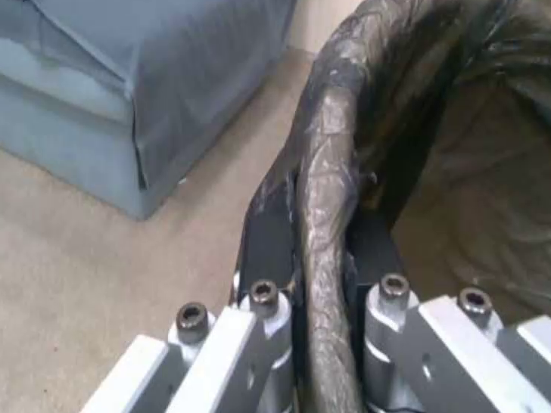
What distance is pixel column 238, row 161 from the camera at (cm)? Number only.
89.5

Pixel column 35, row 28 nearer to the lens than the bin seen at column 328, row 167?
no

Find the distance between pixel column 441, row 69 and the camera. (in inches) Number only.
6.4

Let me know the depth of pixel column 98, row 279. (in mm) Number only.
650

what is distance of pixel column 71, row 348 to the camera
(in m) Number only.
0.571

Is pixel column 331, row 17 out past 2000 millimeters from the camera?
no

